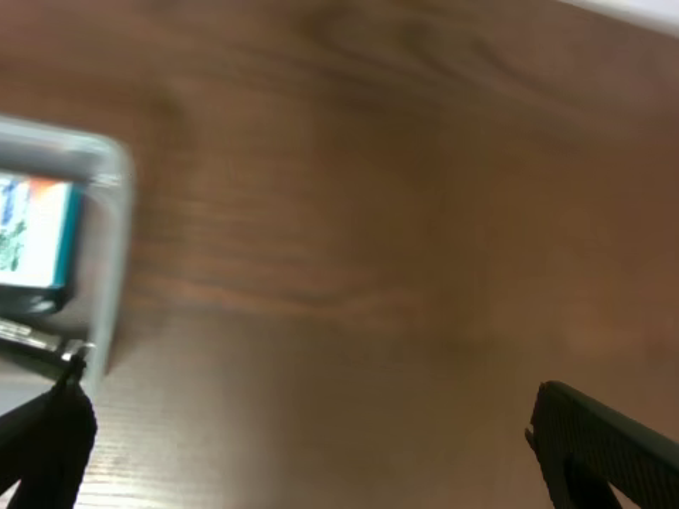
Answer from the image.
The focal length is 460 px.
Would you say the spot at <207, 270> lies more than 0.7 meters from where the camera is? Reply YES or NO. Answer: NO
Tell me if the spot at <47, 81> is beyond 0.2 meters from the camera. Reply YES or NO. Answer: YES
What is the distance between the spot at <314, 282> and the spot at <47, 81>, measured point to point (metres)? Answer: 0.269
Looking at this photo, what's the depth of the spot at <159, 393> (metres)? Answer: 0.360
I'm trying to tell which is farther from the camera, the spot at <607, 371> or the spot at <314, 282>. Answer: spot at <607, 371>
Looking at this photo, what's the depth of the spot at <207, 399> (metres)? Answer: 0.370
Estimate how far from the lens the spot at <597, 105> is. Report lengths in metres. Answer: 0.484
